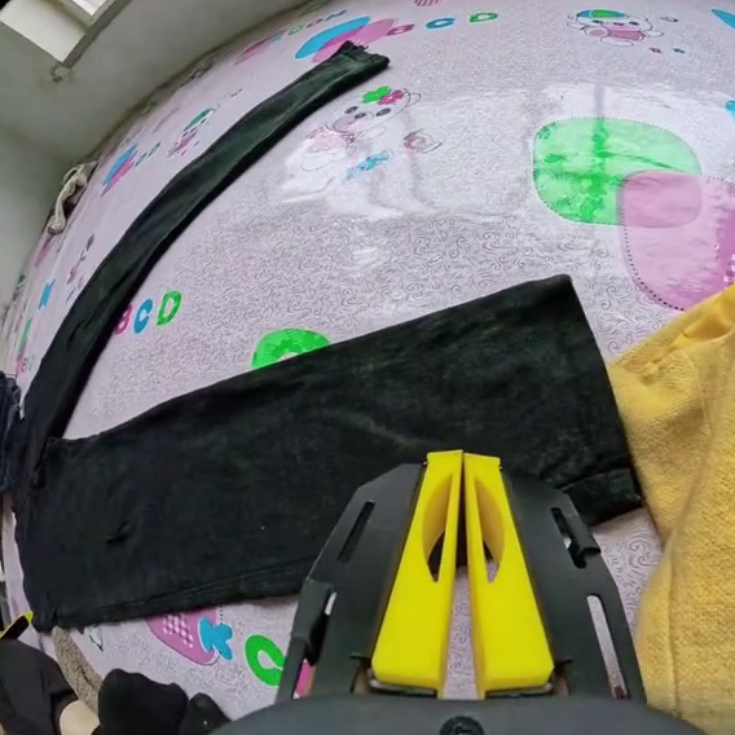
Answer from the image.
farther from camera: the spot at pixel <676, 584> than the spot at pixel <566, 419>? True or false?
False.

farther from camera: the spot at pixel <412, 348> than the spot at pixel <466, 441>? True or false?
True.

distance camera the spot at pixel <329, 406>
It's 26.2 cm away.

Please compute the straight-line distance between the spot at pixel <566, 419> and the spot at pixel <676, 584>.
Around 10.7 cm, point to point.

Give the depth of the spot at pixel <282, 557> relative to the camera.
I'd estimate 24.4 cm.

